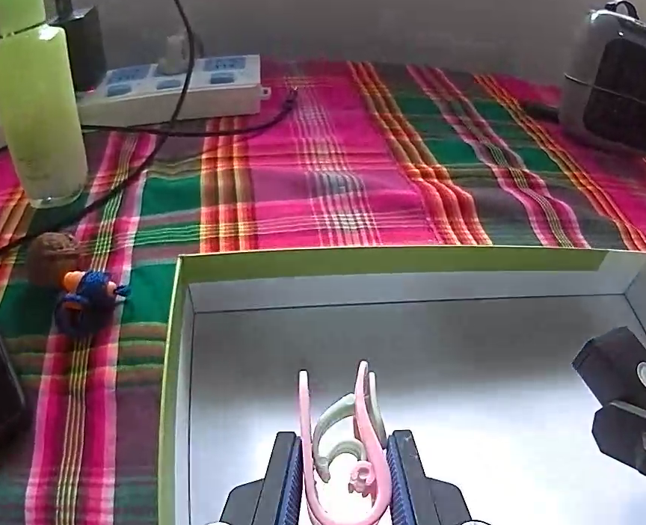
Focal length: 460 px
How far would I have to move to get from pixel (486,131) to pixel (561,488) in a straight line (meters)?
about 0.290 meters

What is the distance between pixel (380,68) and pixel (561,437), measured point to point (meters)?
about 0.387 meters

Pixel (132,122) from pixel (122,12), distance (meters)?
about 0.215 meters

Answer this for the image: pixel (282,205) closer to the camera than pixel (122,12)? Reply YES or NO.
YES

camera distance: pixel (380,68) less than pixel (486,131)? Reply YES or NO.
NO

distance camera pixel (561,437)
Use meters.
about 0.165 meters

which one is more distant pixel (561,488) or pixel (132,122)
pixel (132,122)

